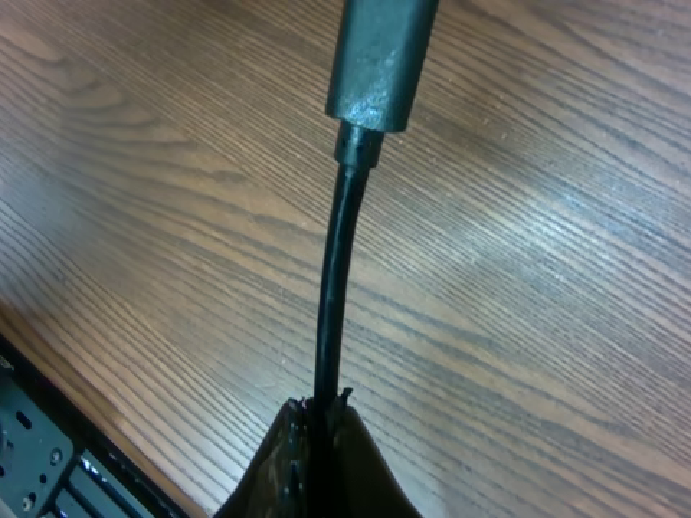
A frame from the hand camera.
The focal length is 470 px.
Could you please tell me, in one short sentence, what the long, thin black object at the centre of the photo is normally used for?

It looks like a cable with a connector, which is normally used to carry power or data between devices.

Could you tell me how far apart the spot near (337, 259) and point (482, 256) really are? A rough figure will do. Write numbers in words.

Seven inches.

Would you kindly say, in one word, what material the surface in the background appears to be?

Wood

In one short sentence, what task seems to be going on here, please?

The gripper seems to be holding or handling a black cable.

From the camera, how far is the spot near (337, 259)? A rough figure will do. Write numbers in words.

Three inches.

